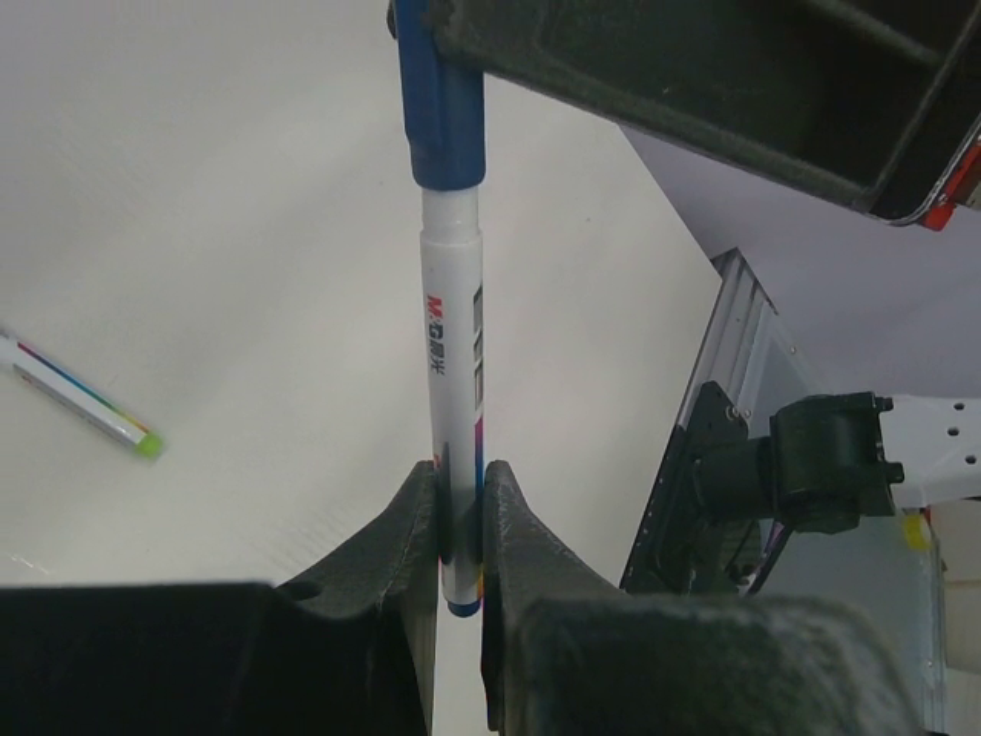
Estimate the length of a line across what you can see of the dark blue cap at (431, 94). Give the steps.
True size ~ 1.0 cm
Opposite edges: (404, 97), (481, 90)
Size in pixels = sqrt((481 - 404)**2 + (97 - 90)**2) = 77 px
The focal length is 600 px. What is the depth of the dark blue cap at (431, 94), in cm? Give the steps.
Depth = focal length * true size / size in pixels = 600 * 1.0 / 77 = 7.8 cm
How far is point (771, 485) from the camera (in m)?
0.432
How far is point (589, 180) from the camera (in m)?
0.517
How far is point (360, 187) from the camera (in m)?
0.351
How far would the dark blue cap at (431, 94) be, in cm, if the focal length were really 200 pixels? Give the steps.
Depth = focal length * true size / size in pixels = 200 * 1.0 / 77 = 2.6 cm
